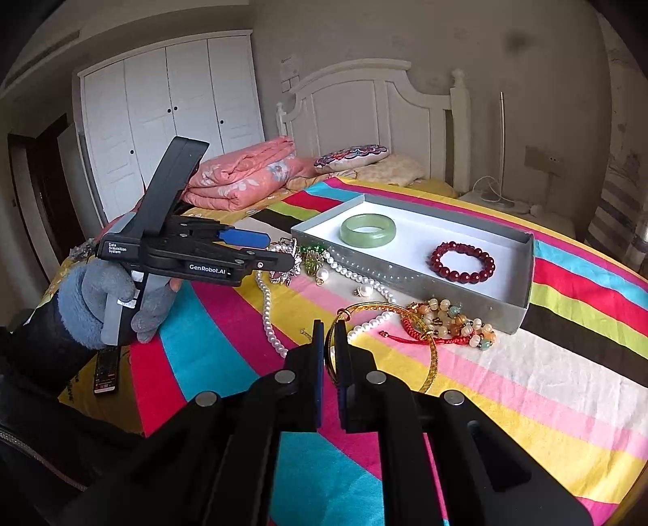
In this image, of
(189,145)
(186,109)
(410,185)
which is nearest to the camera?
(189,145)

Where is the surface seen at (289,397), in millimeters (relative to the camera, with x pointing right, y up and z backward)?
(-12, -43, -74)

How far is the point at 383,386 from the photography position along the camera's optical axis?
75 mm

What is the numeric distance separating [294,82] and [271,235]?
5.923ft

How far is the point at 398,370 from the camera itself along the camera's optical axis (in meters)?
0.171

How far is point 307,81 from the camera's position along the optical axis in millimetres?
1372

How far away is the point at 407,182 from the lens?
3.338 ft

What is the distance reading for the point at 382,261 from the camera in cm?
24.2

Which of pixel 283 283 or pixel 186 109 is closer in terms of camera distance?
pixel 283 283

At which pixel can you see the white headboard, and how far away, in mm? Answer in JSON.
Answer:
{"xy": [365, 109], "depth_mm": 1188}

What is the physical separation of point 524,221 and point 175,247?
511 millimetres

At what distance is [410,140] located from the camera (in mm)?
1085

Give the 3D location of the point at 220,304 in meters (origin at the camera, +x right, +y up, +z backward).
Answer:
(-0.120, -0.042, -0.266)

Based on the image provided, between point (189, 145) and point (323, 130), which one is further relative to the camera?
point (323, 130)

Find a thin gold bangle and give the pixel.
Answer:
(431, 352)

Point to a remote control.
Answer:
[105, 372]

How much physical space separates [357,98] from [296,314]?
1.402 m

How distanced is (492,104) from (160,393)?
1.282 m

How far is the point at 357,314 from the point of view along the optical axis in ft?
0.749

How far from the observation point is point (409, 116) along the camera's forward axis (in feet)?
3.334

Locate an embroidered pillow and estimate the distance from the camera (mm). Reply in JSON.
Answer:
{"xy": [352, 156], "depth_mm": 1030}

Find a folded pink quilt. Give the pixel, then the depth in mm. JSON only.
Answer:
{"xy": [245, 182], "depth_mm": 1103}
